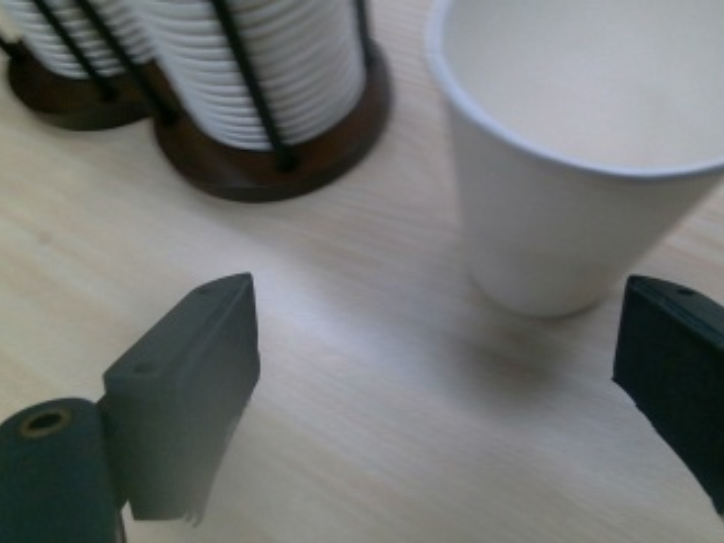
Prompt: Along the viewing direction, how far away is point <523, 279>?
Response: approx. 14.0 cm

Prompt: Depth of point <139, 274> from the viewer?
Response: approx. 19.7 cm

Prompt: For the log: distance between point <566, 256> and point <569, 392>?
Response: approx. 5.6 cm

Prompt: Check whether the distance from the camera to point <682, 503> exceeds 20 cm.
Response: no

Prompt: Point <69, 227> vs point <580, 367>: how much deeper into the scene is the first?
Response: approx. 6.1 cm

Prompt: Depth estimate for point <569, 392>, please.
Response: approx. 15.1 cm

Prompt: Distance from point <523, 279> to point <139, 274>?
Response: approx. 14.5 cm

Prompt: How far are point <69, 227> and point <682, 503> from each other?
Response: approx. 24.4 cm

